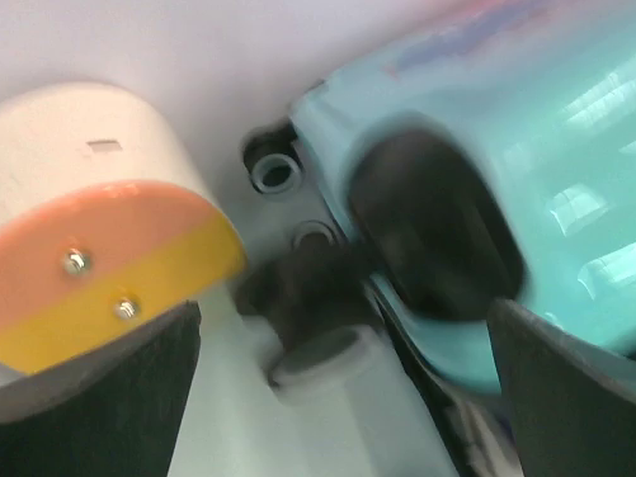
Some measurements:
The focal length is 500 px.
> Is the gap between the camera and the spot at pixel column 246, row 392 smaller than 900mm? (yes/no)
yes
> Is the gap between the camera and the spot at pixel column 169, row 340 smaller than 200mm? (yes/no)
yes
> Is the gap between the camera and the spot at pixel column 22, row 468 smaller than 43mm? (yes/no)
no
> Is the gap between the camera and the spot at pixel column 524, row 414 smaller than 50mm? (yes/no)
no
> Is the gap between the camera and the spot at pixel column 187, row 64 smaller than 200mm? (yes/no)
no
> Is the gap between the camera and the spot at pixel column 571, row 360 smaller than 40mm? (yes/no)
no
